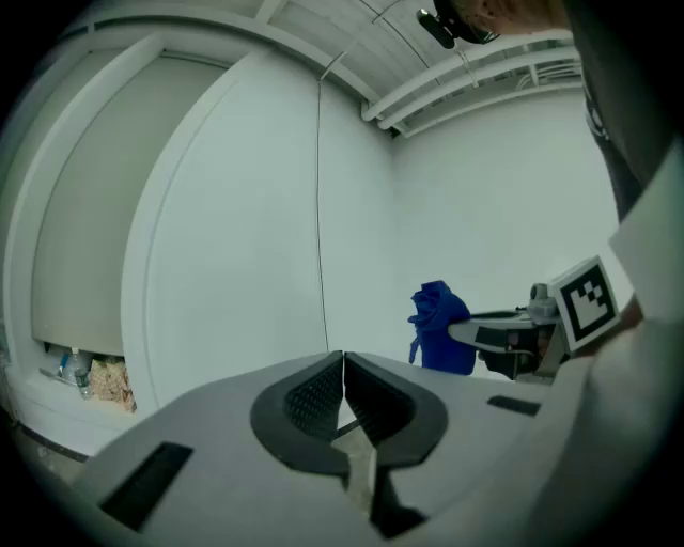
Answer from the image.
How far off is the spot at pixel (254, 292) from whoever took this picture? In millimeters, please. 547
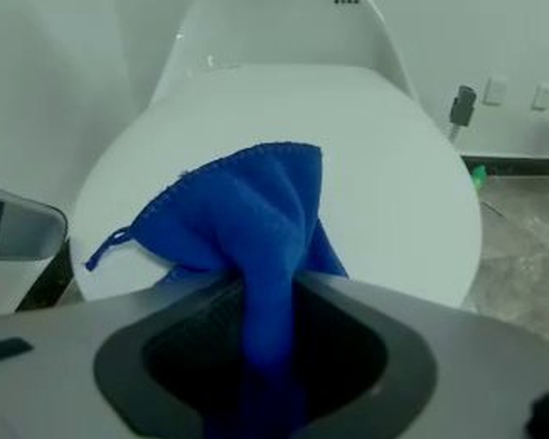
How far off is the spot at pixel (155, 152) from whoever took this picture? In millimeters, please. 220
